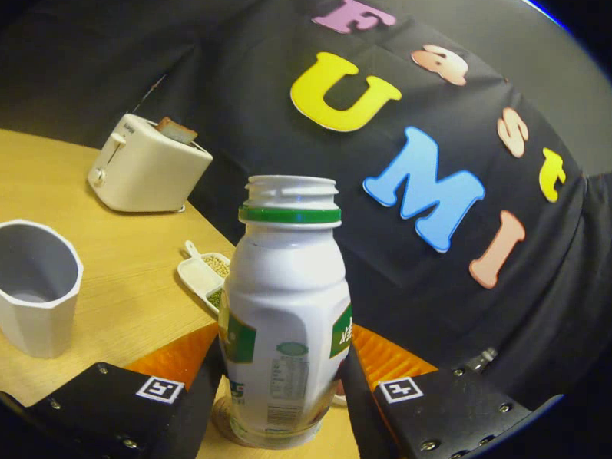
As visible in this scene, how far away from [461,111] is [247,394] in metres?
0.90

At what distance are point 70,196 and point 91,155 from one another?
11.48 inches

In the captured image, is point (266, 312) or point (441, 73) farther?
point (441, 73)

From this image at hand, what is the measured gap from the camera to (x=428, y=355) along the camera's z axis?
26.96 inches

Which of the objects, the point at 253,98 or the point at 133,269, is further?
the point at 253,98

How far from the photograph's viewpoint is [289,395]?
0.09 metres

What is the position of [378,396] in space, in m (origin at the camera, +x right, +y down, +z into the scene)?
(0.027, 0.067, 0.067)

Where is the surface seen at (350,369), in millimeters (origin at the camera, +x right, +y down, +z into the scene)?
(21, 72, 95)

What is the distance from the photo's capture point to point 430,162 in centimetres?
63.7

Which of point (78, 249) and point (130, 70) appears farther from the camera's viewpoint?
point (130, 70)

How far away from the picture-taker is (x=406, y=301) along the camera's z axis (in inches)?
26.68

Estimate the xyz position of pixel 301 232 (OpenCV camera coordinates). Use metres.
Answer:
(-0.002, 0.001, 0.086)

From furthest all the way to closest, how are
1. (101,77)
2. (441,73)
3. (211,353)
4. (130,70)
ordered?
(441,73) → (130,70) → (101,77) → (211,353)

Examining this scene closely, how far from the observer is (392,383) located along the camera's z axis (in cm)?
7.1

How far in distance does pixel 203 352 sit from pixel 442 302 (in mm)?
764

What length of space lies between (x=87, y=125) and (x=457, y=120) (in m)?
1.14

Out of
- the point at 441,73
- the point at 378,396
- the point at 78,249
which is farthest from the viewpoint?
the point at 441,73

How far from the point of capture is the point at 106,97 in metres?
0.47

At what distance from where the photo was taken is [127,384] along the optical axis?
0.05 meters

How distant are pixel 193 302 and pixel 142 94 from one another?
31.50 inches

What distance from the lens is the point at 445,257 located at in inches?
25.82

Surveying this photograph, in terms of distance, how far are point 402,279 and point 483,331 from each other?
1.454ft

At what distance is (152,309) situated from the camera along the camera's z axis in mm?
236
